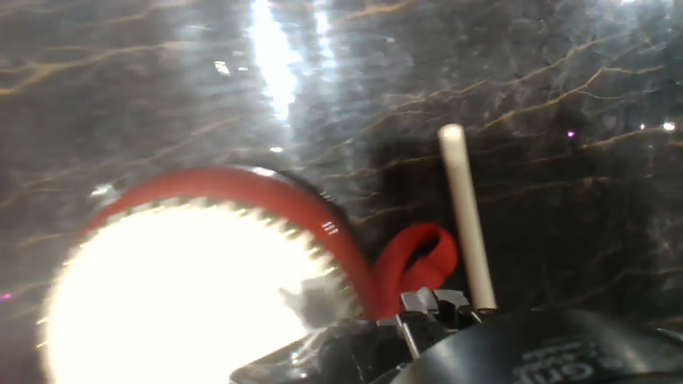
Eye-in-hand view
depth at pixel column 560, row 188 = 34.4 centimeters.
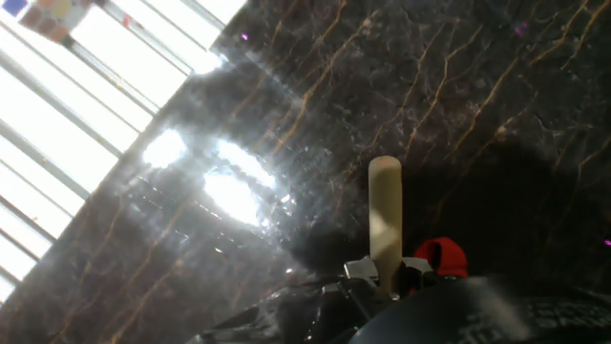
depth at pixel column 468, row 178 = 37.2 centimeters.
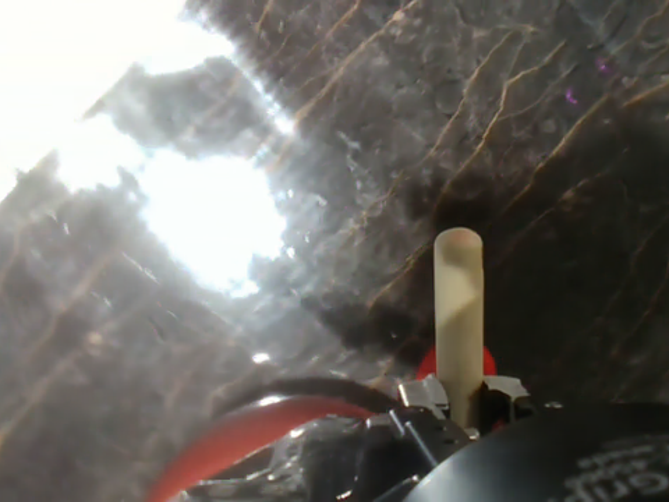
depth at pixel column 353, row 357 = 38.4 centimeters.
